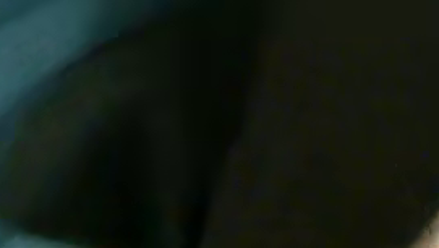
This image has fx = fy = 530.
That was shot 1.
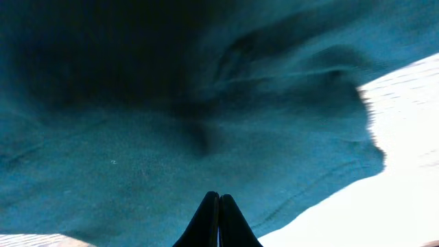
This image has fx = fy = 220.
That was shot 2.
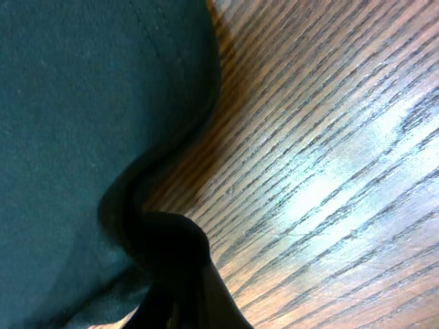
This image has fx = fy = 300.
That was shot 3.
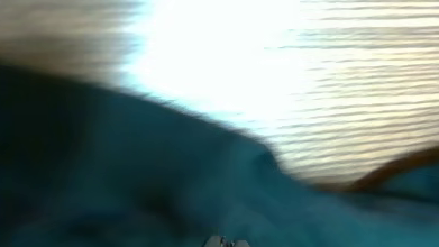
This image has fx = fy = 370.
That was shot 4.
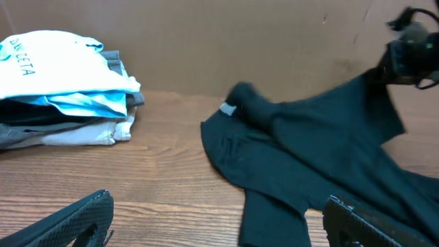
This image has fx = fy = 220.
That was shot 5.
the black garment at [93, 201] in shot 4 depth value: 174 mm
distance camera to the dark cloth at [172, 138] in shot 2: 98 mm
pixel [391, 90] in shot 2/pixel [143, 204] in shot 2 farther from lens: pixel [143, 204] in shot 2
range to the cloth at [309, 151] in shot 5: 410 mm
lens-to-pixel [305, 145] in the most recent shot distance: 416 mm
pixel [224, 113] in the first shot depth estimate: 128 mm
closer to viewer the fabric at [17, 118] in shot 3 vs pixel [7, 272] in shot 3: the fabric at [17, 118] in shot 3
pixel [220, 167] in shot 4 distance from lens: 184 mm
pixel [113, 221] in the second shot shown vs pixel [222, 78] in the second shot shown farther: pixel [113, 221] in the second shot shown
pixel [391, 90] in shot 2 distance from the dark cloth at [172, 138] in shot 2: 97 mm
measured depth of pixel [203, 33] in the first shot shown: 122 mm
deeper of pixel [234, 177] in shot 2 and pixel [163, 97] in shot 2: pixel [234, 177] in shot 2
